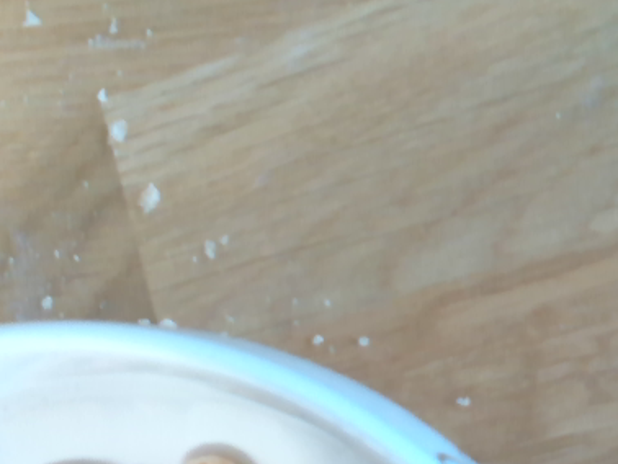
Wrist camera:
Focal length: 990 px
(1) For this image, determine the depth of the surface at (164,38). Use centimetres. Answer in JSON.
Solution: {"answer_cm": 18.3}
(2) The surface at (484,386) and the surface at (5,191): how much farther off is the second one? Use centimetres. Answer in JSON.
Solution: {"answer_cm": 2.7}
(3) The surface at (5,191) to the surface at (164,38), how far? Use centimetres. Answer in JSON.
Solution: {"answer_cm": 4.2}
